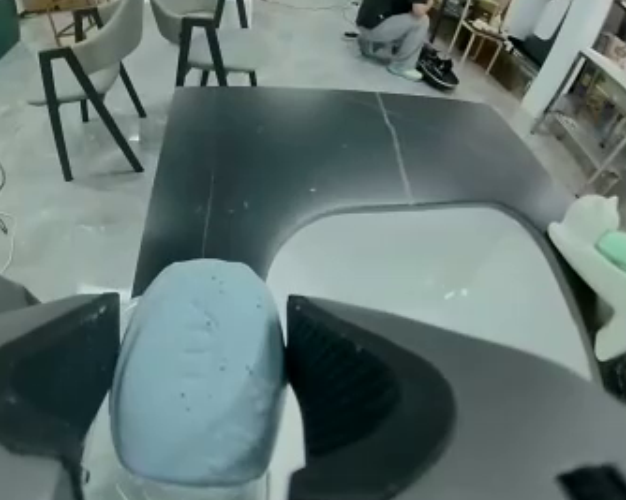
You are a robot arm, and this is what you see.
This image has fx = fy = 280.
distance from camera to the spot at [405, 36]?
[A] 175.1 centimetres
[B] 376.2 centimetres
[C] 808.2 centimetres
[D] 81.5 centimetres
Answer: A
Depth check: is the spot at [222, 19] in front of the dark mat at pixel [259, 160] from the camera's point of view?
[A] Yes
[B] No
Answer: B
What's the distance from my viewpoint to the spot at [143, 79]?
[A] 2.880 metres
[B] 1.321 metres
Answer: B
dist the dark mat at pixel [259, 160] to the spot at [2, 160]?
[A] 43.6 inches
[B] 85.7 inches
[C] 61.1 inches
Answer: C
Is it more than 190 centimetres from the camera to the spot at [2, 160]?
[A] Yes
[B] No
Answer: B
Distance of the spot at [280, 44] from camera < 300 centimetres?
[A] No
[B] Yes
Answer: B
